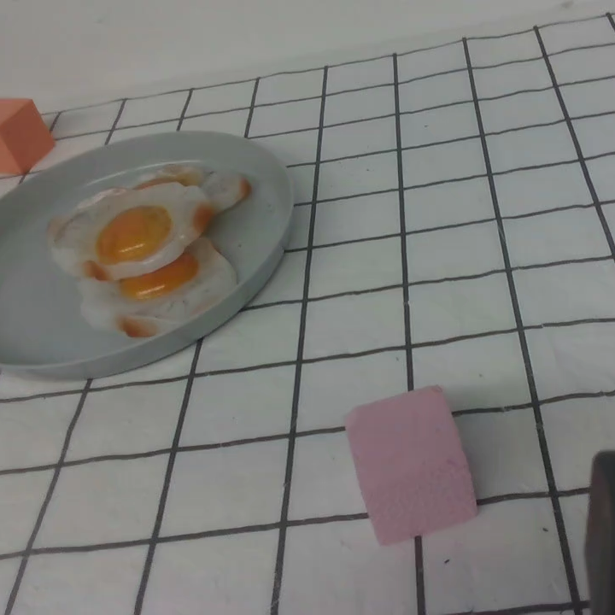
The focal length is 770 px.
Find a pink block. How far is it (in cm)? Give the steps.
Pixel: (401, 428)
Opposite edges: (390, 398), (431, 531)
Size in pixels = √((431 - 390)² + (531 - 398)²) = 139 px
Real size ≈ 4.7 cm
Distance from the camera = focal length × real size / size in pixels = 770 × 4.7 / 139 = 26.0 cm
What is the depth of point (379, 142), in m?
0.457
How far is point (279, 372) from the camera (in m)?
0.334
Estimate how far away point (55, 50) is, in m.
0.548
